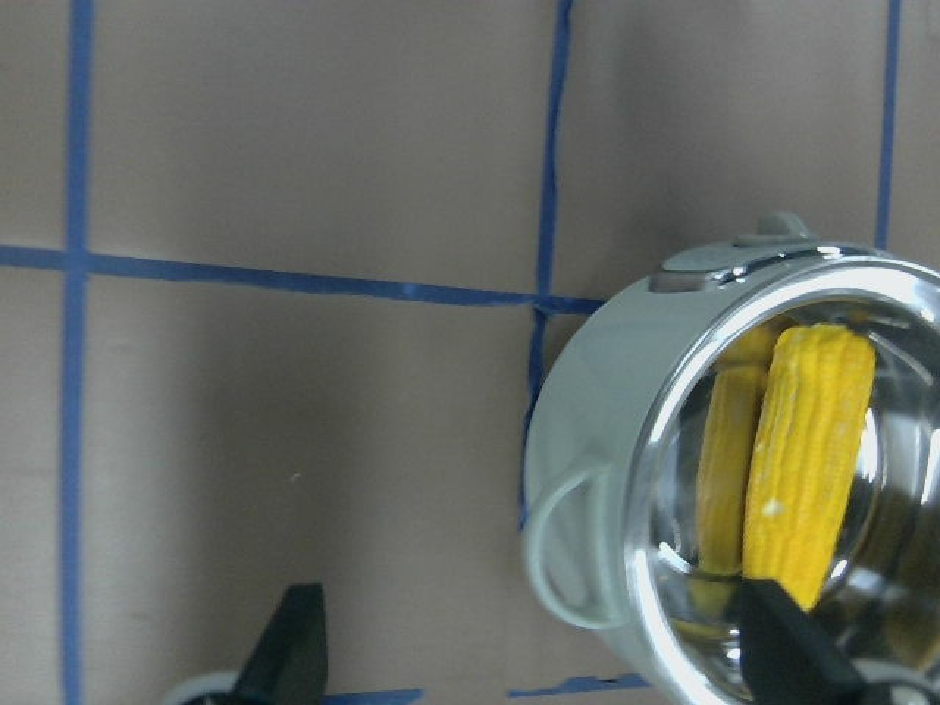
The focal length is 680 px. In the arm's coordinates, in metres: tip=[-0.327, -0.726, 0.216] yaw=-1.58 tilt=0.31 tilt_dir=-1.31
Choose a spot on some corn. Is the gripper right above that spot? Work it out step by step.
Corn: pixel (820, 378)
Where the gripper would land: (375, 448)
Offset right in the picture ≈ 0.211 m
Offset up in the picture ≈ 0.037 m
Picture right, in the arm's axes = (cos(yaw), sin(yaw)) = (cos(-1.58), sin(-1.58)) = (-0.009, -1.000)
Picture up, in the arm's axes = (-sin(yaw), cos(yaw)) = (1.000, -0.009)
Move = offset right × picture right + offset up × picture up = 0.211 × (-0.009, -1.000) + 0.037 × (1.000, -0.009) = (0.035, -0.211) m
New position = tip + move = (-0.327, -0.726) + (0.035, -0.211) = (-0.292, -0.937) m
Length of the move = √(0.035² + (-0.211)²) = 0.214 m
Lined up (within 0.02 m)? 0.214 ≥ 0.02, so no
